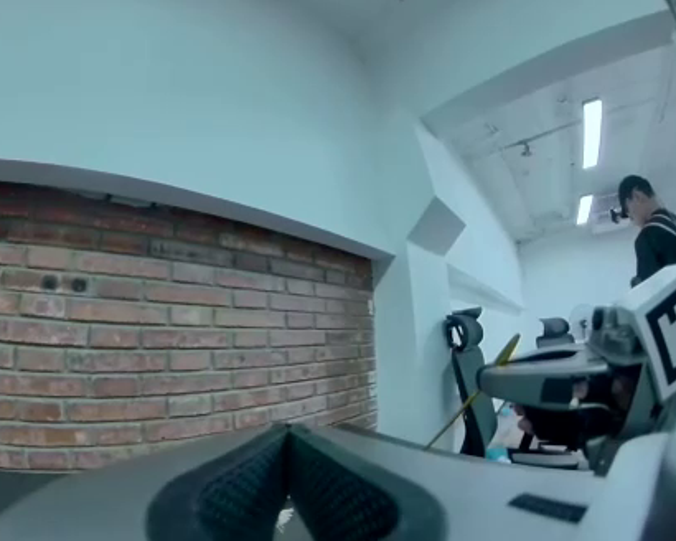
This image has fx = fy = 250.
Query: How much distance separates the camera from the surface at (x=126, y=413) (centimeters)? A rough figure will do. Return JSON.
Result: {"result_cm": 38}
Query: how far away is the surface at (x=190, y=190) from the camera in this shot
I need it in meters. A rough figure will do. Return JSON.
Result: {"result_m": 0.51}
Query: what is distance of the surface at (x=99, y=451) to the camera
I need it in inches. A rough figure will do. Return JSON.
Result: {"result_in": 12}
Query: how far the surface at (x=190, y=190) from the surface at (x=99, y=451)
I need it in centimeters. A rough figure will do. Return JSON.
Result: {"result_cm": 65}
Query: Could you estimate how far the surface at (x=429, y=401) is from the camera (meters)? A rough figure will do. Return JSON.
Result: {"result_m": 0.94}
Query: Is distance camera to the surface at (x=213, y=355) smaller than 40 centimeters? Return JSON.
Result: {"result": false}
